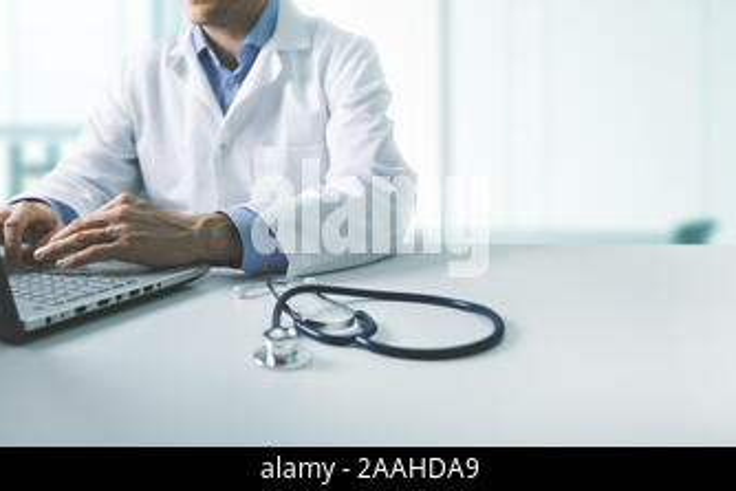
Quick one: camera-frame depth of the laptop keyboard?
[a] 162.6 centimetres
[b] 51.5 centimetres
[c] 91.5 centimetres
[c] 91.5 centimetres

